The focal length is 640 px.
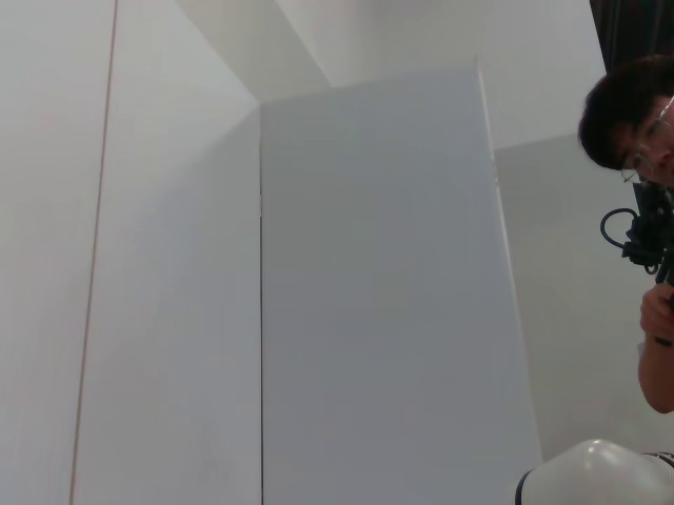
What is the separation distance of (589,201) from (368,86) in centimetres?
114.4

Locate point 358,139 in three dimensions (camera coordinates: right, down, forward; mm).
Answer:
(48, -197, 1077)

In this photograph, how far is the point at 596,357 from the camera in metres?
1.834

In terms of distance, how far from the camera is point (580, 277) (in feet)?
6.296

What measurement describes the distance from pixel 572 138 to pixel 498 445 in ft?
4.821

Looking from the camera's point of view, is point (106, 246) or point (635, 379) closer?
point (106, 246)

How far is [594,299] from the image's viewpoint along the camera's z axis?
1886 mm

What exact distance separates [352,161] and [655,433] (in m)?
1.231

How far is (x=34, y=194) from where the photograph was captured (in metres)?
0.580

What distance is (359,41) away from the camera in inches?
79.65

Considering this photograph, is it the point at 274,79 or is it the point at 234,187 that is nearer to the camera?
the point at 234,187

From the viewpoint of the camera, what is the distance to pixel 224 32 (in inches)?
41.68

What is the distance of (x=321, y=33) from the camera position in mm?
1622

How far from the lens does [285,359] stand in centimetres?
97.4

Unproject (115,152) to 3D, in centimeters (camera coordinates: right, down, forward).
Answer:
(-23.6, -11.5, 71.1)

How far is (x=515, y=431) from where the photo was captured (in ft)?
2.798

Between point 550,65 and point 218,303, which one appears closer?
point 218,303

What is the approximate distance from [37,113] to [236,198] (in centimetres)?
41.3

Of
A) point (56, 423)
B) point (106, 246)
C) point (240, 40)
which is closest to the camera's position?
point (56, 423)

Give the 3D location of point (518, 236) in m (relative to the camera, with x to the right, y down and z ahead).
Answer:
(0.593, -0.063, 2.024)

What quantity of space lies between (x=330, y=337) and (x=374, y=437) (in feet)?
0.524

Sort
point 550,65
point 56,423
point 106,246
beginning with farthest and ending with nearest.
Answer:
point 550,65
point 106,246
point 56,423

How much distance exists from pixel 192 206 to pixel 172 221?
59 mm
